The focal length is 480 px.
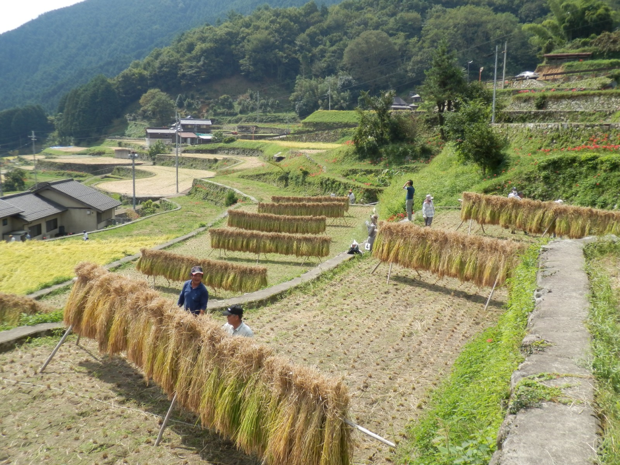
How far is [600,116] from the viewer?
81.9ft

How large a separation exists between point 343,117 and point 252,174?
17.6 meters

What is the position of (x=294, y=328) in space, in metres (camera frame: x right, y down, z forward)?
(-0.31, 1.89, 9.53)

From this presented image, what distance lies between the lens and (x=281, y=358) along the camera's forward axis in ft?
16.6

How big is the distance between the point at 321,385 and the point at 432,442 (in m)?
1.60

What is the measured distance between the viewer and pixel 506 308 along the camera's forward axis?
953 centimetres

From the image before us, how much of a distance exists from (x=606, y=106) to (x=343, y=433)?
96.7ft

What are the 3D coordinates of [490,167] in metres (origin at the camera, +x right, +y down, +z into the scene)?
(8.67, -3.13, 23.20)

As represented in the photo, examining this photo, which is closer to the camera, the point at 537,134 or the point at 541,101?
the point at 537,134

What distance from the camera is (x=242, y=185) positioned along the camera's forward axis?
38656 mm

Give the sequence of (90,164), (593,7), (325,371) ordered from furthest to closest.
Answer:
(90,164)
(593,7)
(325,371)

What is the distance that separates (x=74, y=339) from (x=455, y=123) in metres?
23.1

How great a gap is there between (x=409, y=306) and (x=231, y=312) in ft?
18.9

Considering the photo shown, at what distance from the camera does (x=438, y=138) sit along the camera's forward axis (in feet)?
117

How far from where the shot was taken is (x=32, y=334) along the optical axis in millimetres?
8969

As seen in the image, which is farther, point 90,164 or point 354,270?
point 90,164

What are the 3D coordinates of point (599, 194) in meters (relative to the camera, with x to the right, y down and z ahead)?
(11.09, -1.46, 18.50)

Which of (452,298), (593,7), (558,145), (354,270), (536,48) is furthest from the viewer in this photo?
(536,48)

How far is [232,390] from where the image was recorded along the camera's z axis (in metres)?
5.25

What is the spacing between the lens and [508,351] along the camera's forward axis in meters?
6.10

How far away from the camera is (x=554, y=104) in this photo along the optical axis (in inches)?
1174

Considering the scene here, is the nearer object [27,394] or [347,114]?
[27,394]

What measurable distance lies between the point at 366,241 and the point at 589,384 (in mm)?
11709
